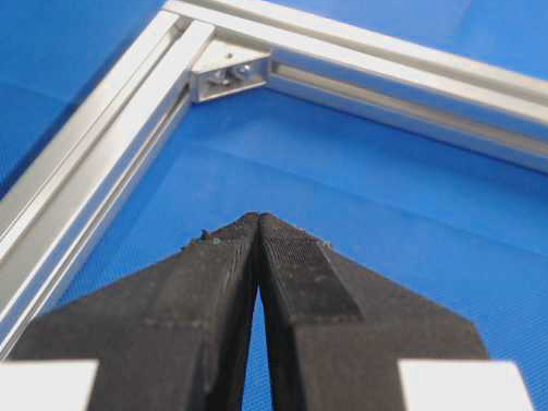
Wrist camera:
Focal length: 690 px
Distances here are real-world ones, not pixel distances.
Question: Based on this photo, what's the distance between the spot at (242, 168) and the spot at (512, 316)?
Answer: 12.3 centimetres

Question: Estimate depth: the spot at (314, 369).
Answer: 6.9 centimetres

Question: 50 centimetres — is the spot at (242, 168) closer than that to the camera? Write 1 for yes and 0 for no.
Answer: 1

